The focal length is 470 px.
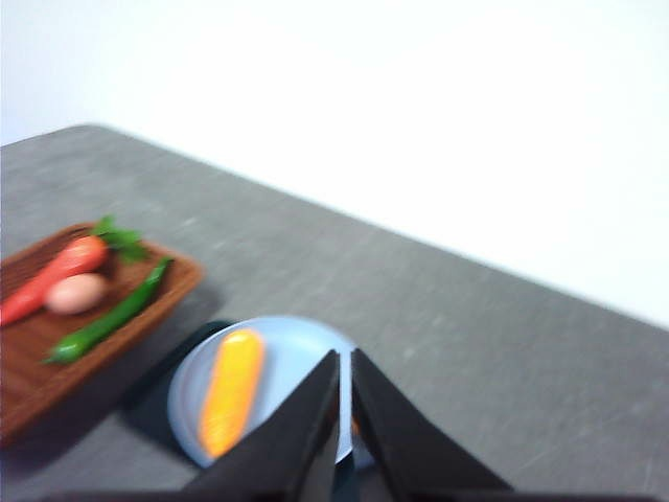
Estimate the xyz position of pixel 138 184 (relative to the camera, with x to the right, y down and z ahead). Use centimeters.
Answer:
(-36.2, -11.5, 83.8)

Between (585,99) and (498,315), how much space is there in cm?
31.4

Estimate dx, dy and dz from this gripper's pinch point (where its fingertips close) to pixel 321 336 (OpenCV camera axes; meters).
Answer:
(-0.026, 0.072, 0.427)

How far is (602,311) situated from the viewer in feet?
2.417

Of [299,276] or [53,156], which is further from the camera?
[53,156]

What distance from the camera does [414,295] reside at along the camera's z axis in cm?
69.7

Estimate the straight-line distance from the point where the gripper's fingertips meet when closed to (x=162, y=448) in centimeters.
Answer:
38.5

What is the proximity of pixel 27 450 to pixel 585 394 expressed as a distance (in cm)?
59.9

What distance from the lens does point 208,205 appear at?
0.817 m

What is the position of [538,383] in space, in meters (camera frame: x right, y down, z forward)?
(0.242, 0.166, 0.586)

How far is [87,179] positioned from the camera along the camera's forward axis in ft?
2.702

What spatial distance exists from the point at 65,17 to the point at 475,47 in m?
0.795

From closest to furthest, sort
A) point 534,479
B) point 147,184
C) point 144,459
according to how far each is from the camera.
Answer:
point 144,459 → point 534,479 → point 147,184

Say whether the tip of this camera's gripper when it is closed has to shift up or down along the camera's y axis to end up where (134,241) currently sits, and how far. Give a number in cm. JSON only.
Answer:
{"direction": "up", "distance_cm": 4.0}

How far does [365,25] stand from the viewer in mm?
700

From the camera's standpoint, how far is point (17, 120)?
1.116 metres

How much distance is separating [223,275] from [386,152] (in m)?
0.333

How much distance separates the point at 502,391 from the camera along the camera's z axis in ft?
1.853

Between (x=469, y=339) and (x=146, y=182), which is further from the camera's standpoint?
(x=146, y=182)

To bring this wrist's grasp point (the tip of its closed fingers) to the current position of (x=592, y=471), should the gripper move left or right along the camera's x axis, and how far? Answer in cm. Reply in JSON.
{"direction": "right", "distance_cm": 25.8}

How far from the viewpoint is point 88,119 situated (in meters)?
1.021

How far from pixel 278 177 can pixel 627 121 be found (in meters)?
0.566

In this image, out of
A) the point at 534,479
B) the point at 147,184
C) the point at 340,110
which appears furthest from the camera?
the point at 147,184

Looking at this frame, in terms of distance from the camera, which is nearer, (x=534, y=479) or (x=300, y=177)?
(x=534, y=479)

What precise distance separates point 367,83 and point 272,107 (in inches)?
7.38

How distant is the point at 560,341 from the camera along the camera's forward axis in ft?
2.164

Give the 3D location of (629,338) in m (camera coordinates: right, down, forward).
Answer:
(0.418, 0.130, 0.691)
